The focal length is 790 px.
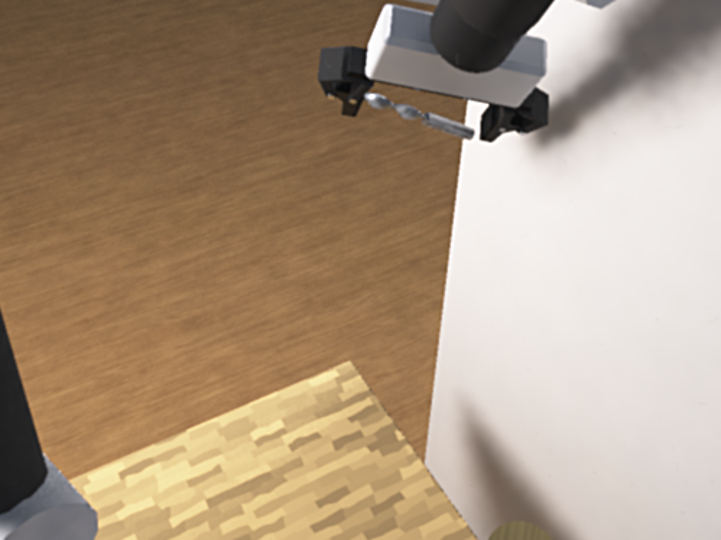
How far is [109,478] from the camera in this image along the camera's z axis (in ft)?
2.247

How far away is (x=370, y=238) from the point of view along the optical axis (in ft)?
6.413

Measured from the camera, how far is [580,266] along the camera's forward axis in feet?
1.955

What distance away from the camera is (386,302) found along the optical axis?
179.6 cm

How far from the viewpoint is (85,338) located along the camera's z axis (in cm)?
171.1

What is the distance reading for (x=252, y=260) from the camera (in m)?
1.894

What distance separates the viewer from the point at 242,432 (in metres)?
0.721

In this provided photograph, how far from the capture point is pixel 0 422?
0.380 metres

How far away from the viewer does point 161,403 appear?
1586 millimetres

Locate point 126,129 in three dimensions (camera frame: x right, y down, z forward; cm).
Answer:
(-67.6, -40.6, 229.2)
